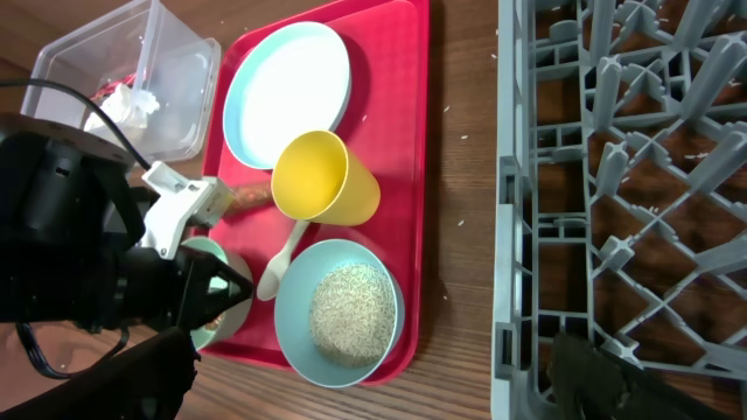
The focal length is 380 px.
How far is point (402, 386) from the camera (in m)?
0.319
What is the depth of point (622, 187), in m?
0.276
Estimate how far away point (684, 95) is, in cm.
25.9
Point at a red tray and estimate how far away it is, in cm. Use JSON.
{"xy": [379, 27], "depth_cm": 41.8}
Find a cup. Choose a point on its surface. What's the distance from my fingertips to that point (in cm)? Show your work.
Where the fingertips would meet: pixel (368, 348), depth ≈ 9.5 cm
Cup: pixel (325, 186), depth ≈ 35.6 cm
Ahead = object depth − fingertip depth = 35.6 − 9.5 = 26.1 cm
Right of the fingertips ≈ -4.1 cm
Down from the fingertips ≈ -5.7 cm
Distance = √(ahead² + right² + down²) = √(26.1² + (-4.1)² + (-5.7)²) = 27.0 cm
